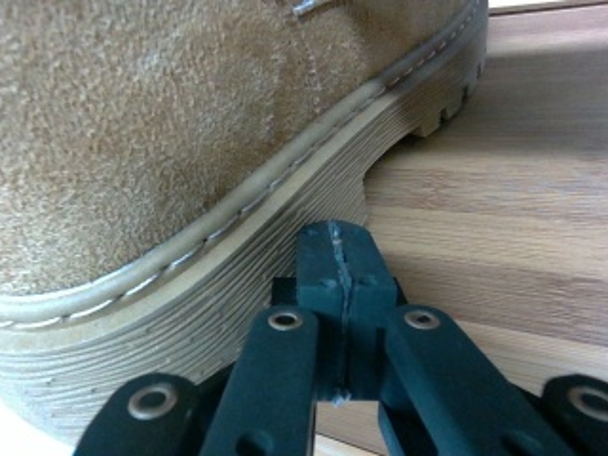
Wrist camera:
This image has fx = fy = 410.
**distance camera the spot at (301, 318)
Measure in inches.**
2.9 in, roughly.

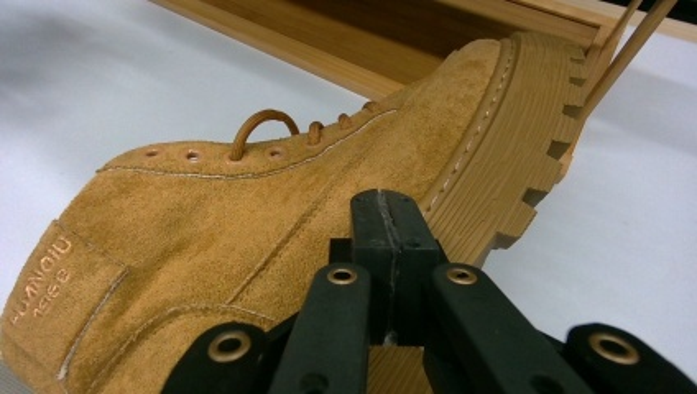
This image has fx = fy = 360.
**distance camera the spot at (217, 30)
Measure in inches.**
13.3 in, roughly.

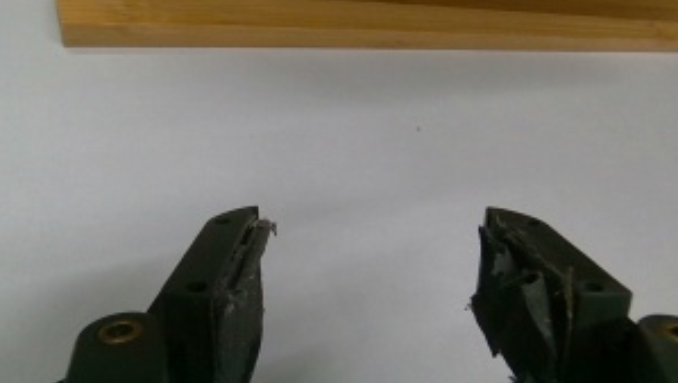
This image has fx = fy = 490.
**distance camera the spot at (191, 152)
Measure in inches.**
6.5 in, roughly.

